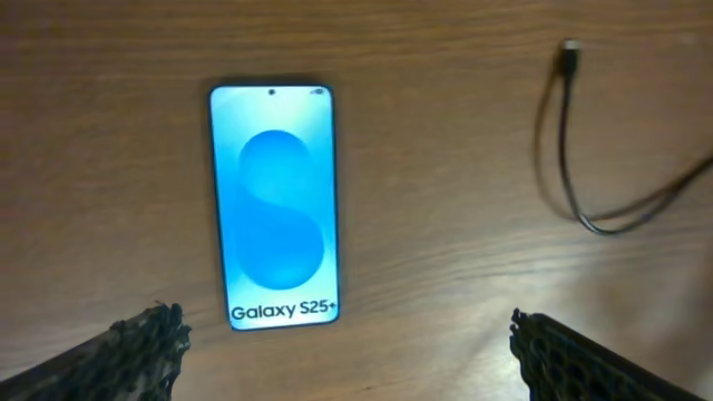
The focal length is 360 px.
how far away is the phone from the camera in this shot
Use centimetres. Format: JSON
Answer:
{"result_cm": 22.2}
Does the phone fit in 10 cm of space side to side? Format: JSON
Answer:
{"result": true}
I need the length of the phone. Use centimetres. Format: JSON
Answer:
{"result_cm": 15.6}
